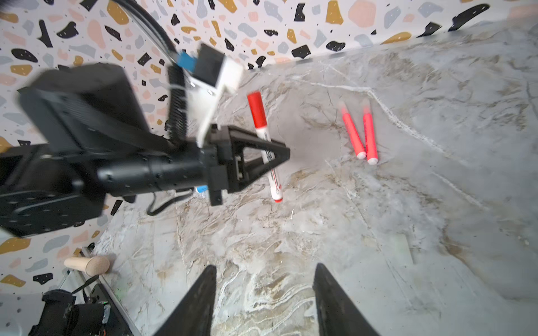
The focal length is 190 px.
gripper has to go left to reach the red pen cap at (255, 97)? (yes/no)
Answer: Yes.
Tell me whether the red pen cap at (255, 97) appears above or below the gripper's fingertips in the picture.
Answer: The red pen cap at (255, 97) appears above the gripper's fingertips in the picture.
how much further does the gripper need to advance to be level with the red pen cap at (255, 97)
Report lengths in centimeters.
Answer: 16.3 centimeters more.
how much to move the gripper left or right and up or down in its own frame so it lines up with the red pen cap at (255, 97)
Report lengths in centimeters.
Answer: It's 1.3 centimeters left and 5.8 centimeters up in the gripper's frame.
